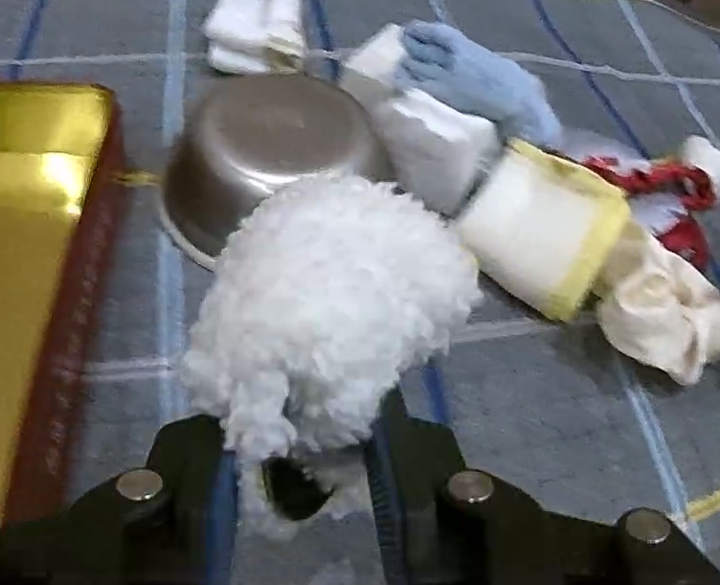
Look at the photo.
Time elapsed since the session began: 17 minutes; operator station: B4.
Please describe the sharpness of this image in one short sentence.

The image is somewhat soft and slightly blurred.

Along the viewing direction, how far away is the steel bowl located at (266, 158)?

About 24.2 centimeters from the camera.

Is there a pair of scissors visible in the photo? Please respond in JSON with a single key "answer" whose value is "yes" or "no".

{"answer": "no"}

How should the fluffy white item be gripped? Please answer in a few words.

Gently, without pulling its fibres.

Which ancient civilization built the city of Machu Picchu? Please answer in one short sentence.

Machu Picchu was built by the Inca civilization.

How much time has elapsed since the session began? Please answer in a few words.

17 minutes.

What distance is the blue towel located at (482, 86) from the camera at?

Somewhere near 26.3 centimeters.

